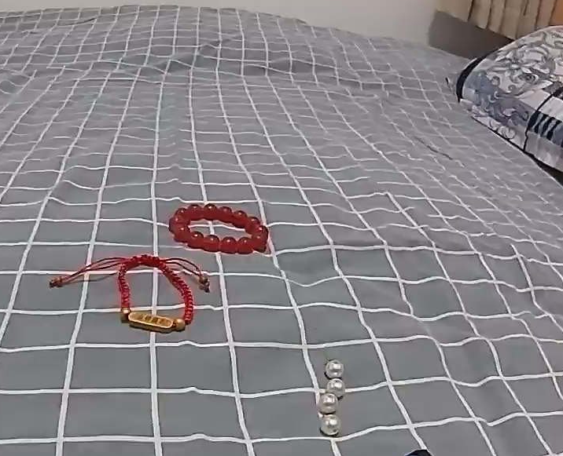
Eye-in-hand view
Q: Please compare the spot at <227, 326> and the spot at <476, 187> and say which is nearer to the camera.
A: The spot at <227, 326> is closer.
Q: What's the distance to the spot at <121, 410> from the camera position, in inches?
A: I'd say 9.3in.
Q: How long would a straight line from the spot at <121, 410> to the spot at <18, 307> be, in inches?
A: The distance is about 4.6in.
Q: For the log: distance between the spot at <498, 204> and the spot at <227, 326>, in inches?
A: The distance is about 16.4in.
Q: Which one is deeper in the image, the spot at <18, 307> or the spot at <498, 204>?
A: It's the spot at <498, 204>.
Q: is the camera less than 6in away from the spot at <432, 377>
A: no
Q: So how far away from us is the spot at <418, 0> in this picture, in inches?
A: Depth: 49.9in.
